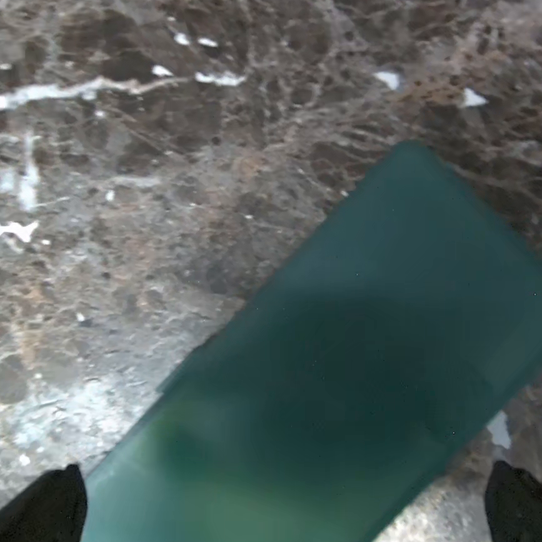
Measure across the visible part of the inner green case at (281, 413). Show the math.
True span ≈ 8.1 cm
Endpoints: (206, 340), (390, 520)
Span in pixels = sqrt((390 - 206)^2 + (520 - 340)^2) = 257 px
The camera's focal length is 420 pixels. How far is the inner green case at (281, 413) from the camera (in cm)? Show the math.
Distance = focal length * true span / span in pixels = 420 * 8.1 / 257 = 13.2 cm
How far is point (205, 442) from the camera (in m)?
0.14
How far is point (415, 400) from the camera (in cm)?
13.6
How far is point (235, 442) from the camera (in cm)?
14.1
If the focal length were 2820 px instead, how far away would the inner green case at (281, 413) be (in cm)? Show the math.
Distance = focal length * true span / span in pixels = 2820 * 8.1 / 257 = 88.9 cm
